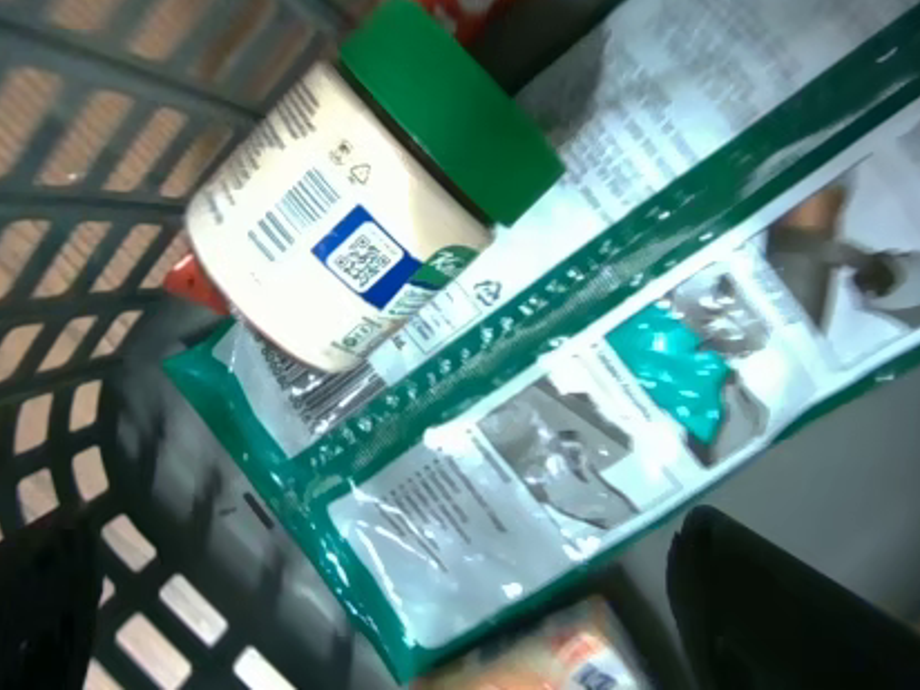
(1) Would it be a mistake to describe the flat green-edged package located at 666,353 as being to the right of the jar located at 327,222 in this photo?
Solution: no
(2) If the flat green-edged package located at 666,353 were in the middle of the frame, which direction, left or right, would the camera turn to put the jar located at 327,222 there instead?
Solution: left
